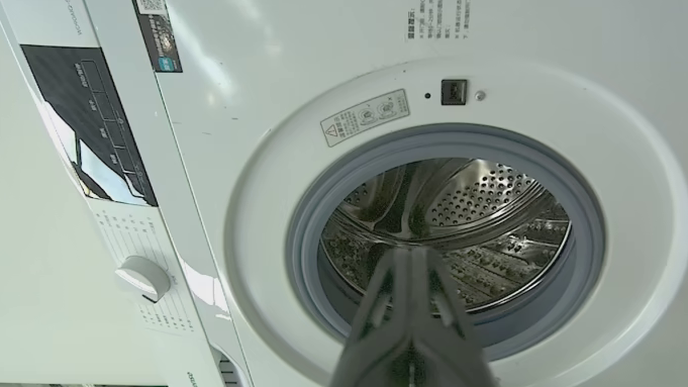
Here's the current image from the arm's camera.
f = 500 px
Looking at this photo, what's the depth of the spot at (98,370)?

155.6 cm

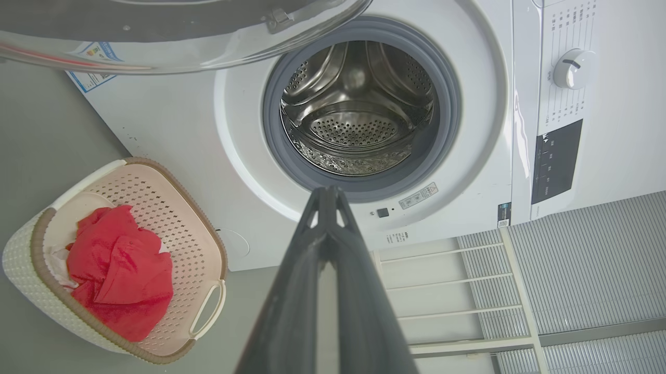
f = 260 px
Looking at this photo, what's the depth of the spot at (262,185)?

54.6 cm

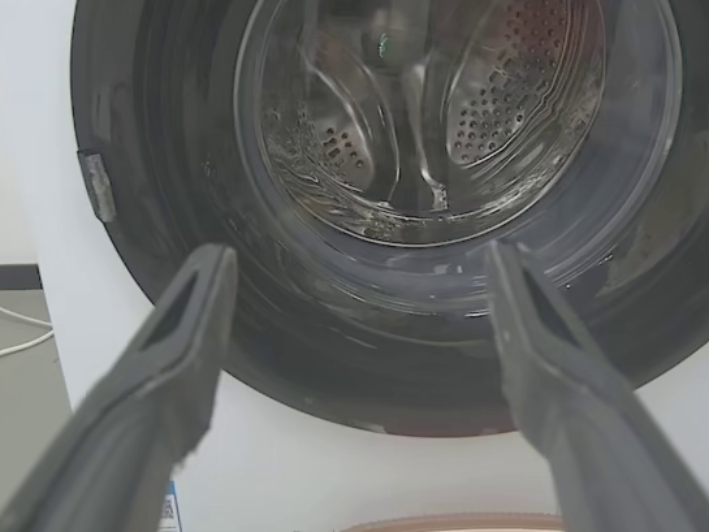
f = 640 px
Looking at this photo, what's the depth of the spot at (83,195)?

45.3 cm

